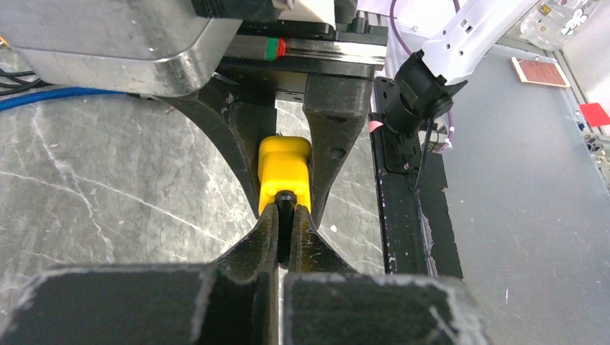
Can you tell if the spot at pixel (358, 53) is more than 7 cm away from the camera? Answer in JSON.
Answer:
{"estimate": true}
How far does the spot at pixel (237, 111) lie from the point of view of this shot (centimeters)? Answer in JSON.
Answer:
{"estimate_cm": 13.8}
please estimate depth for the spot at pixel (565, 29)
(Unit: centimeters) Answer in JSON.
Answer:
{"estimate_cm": 74.6}
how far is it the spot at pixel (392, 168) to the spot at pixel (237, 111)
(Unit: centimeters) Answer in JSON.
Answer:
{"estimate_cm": 40.3}
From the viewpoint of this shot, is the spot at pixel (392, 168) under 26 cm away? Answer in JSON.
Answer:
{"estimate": false}
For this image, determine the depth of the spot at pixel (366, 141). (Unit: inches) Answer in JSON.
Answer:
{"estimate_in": 20.6}
